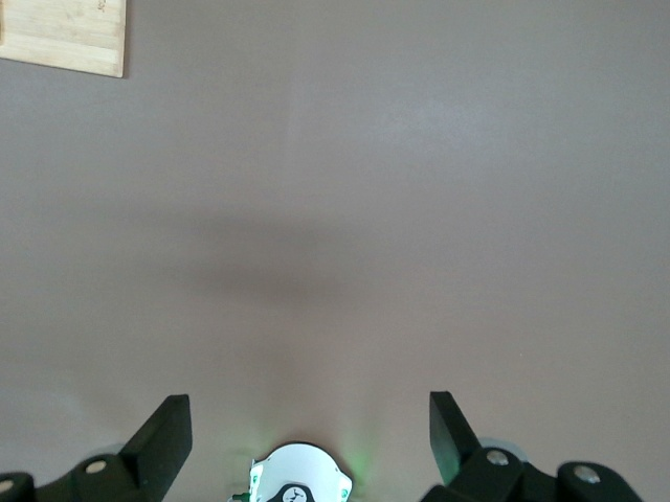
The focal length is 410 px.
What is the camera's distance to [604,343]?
2.165 ft

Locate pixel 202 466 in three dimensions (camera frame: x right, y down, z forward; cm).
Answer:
(-25.7, 40.8, 76.4)

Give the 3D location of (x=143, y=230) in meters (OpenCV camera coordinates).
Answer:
(-0.321, -0.037, 0.668)

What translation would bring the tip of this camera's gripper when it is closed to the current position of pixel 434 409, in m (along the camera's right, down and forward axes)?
(0.045, -0.005, -0.022)

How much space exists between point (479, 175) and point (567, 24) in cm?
23.4

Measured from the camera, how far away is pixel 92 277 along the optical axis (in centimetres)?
69.2

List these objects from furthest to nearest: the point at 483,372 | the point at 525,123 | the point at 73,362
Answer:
1. the point at 73,362
2. the point at 483,372
3. the point at 525,123

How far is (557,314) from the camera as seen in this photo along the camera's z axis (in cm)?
65.5

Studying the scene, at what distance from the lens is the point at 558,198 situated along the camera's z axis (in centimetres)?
61.5

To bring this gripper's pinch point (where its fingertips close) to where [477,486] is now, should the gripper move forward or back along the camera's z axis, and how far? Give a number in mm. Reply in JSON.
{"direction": "back", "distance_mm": 70}

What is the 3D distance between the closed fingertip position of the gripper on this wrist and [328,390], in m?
0.58

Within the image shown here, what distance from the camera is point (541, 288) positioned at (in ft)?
2.12

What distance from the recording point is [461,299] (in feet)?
2.17

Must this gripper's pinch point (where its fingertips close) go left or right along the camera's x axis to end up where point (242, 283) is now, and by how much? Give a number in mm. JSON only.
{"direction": "left", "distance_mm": 148}

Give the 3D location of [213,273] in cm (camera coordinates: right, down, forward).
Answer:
(-20.8, 3.5, 67.7)

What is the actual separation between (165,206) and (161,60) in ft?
0.73

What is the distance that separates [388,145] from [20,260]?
655 mm

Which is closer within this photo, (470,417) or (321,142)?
(321,142)

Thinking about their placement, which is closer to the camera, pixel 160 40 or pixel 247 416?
pixel 160 40

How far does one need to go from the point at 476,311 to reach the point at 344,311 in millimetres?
216

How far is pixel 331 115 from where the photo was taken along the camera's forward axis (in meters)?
0.61

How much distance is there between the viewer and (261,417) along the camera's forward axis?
2.403 feet

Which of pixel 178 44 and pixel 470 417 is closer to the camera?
pixel 178 44

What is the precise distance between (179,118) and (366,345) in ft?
1.56

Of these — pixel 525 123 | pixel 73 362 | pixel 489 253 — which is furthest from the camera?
pixel 73 362

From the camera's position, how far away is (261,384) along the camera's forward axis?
717 millimetres

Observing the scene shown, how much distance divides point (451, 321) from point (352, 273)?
18.3 centimetres
